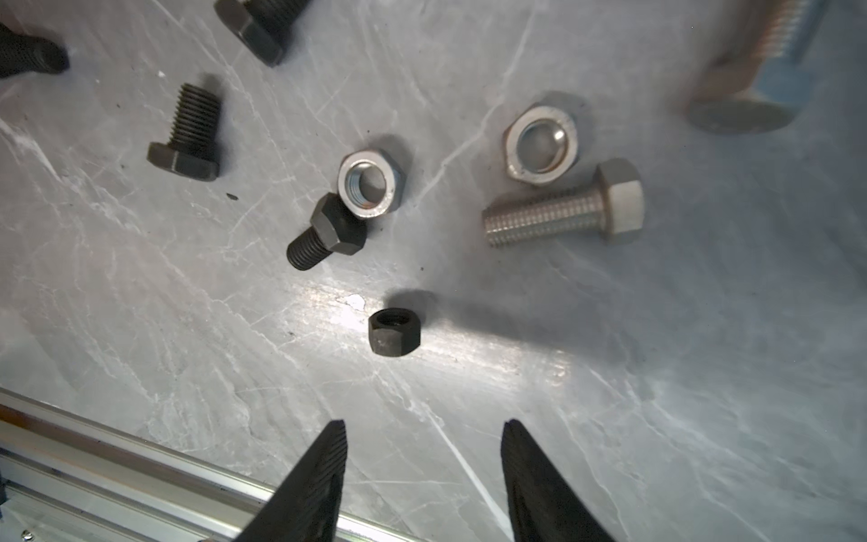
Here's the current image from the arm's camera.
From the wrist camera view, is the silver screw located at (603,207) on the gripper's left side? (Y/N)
N
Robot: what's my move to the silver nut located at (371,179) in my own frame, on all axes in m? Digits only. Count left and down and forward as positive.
(0.020, -0.059, 0.067)
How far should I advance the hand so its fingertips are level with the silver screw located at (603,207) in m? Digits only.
0.031
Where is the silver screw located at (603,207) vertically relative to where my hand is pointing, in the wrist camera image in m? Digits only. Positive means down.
-0.059
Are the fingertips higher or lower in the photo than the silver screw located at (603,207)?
lower
